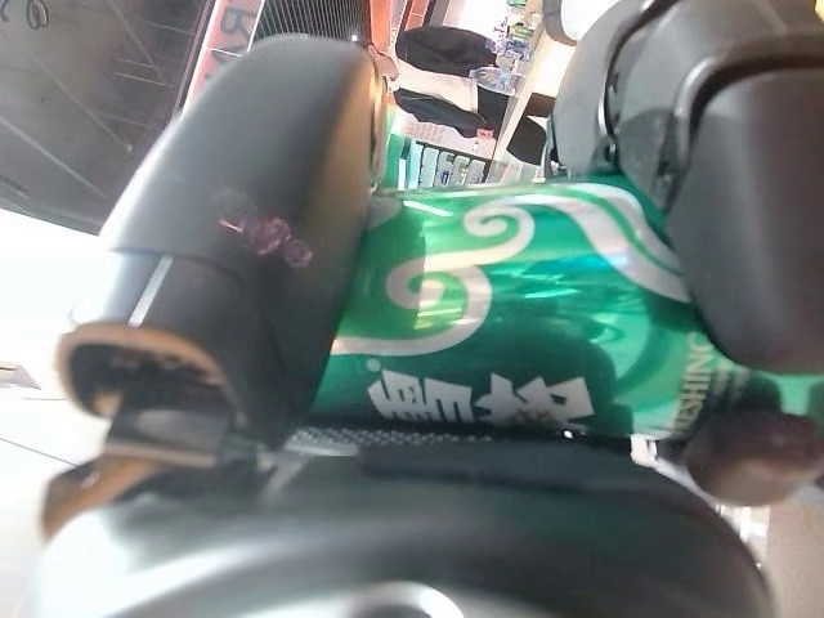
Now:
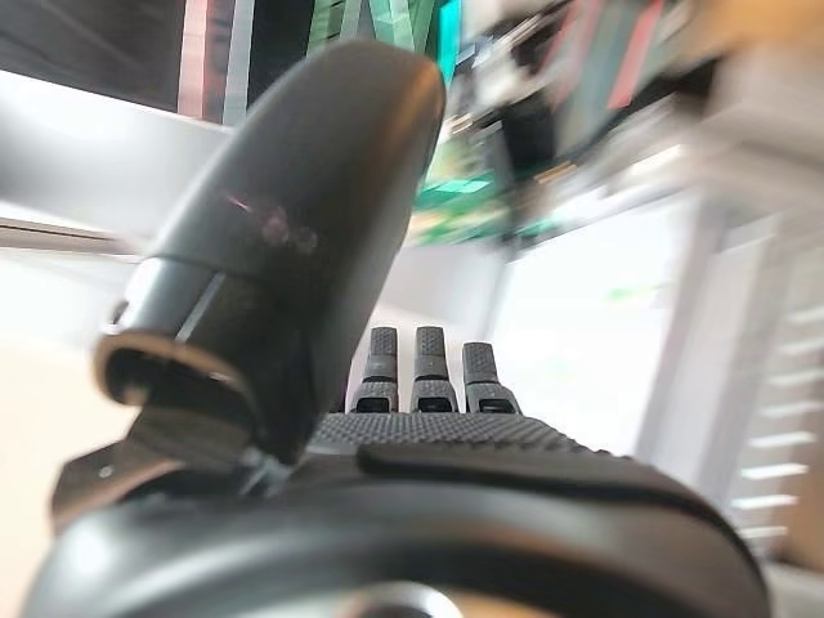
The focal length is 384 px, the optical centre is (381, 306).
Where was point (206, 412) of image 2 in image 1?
on the gripper
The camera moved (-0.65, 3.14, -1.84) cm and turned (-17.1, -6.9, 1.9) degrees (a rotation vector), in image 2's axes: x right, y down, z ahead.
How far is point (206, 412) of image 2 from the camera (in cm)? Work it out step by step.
Same point in image 1: it moves with the camera, so can't triangulate
Depth by eye ≈ 5.1 cm
